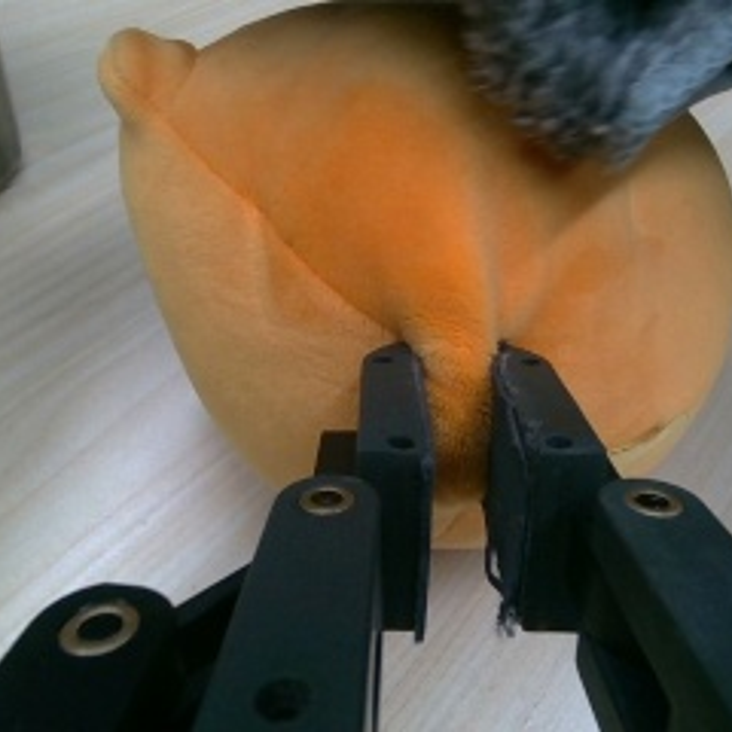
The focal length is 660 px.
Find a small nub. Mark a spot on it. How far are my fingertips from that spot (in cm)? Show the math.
Where the fingertips would meet: at (450, 410), depth ~ 11.4 cm
Small nub: at (144, 68), depth ~ 10.8 cm
Ahead = object depth - fingertip depth = 10.8 - 11.4 = -0.6 cm
Right of the fingertips ~ -5.0 cm
Down from the fingertips ~ -5.6 cm
Straight-line distance = sqrt(ahead**2 + right**2 + down**2) = sqrt((-0.6)**2 + (-5.0)**2 + (-5.6)**2) = 7.5 cm
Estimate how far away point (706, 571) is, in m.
0.060
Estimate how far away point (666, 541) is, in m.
0.065
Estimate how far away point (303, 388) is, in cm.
11.4
